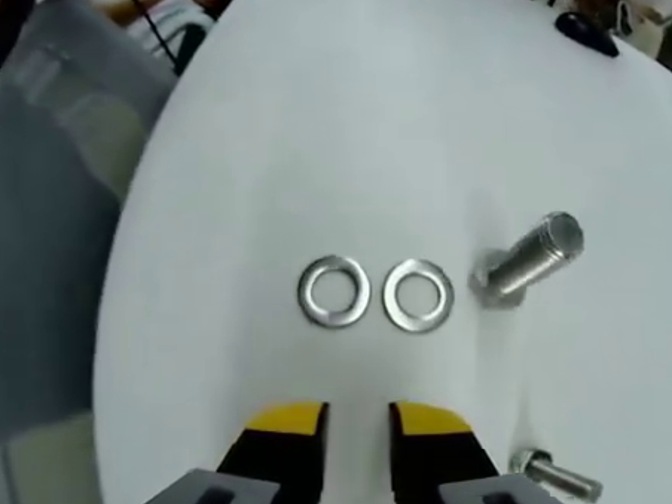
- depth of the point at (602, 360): 12.6 centimetres
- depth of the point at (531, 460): 10.4 centimetres
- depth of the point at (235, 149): 18.8 centimetres
